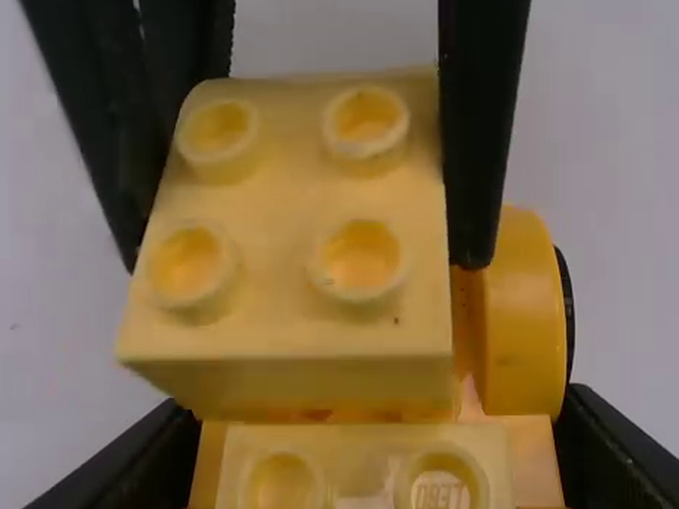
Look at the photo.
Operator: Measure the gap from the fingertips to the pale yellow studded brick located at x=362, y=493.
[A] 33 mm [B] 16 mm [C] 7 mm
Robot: A
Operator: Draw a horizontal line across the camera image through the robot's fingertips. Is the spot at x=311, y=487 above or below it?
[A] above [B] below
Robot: B
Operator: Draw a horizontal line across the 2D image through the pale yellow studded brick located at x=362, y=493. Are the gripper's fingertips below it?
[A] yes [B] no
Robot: B
